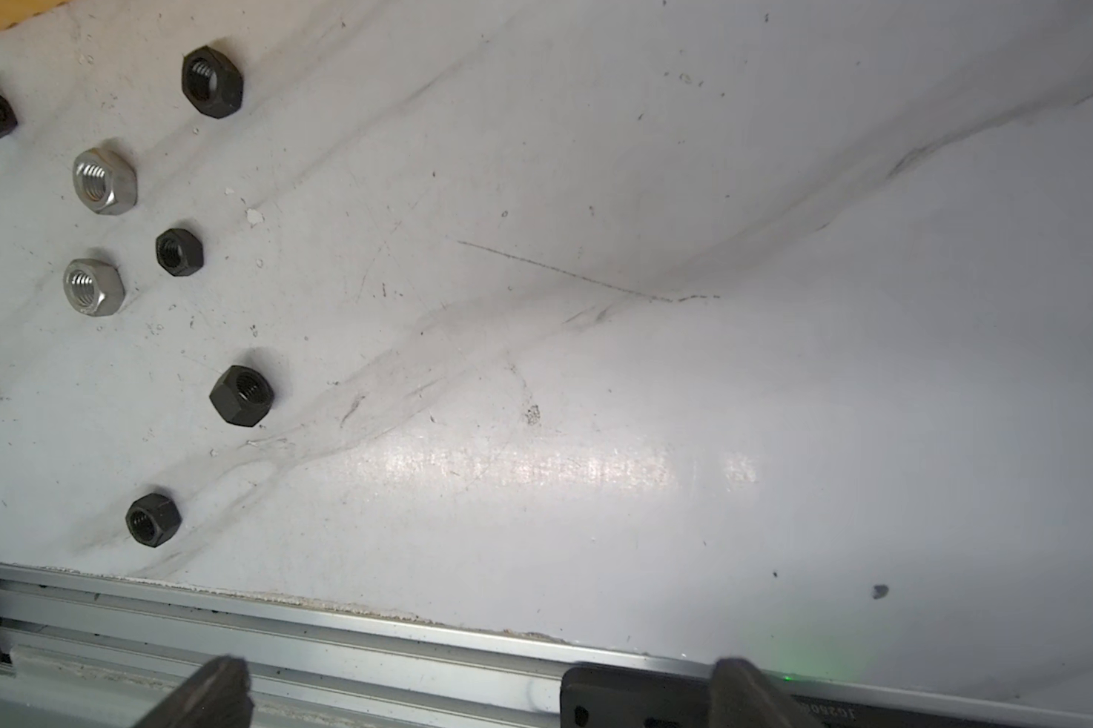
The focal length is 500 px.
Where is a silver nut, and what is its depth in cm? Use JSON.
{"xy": [105, 180], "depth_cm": 22.3}
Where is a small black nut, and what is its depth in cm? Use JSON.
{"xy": [179, 247], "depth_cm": 22.3}
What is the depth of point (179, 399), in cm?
25.7
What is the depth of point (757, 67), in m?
0.157
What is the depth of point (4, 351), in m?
0.285
